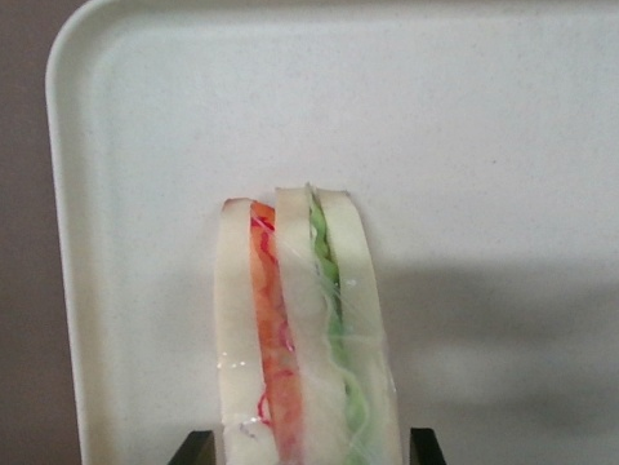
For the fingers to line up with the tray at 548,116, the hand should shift 8.6 cm to the right.
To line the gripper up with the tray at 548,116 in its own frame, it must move 10.2 cm up.
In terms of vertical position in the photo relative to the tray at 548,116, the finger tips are further down.
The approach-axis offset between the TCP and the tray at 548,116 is 3.2 cm.
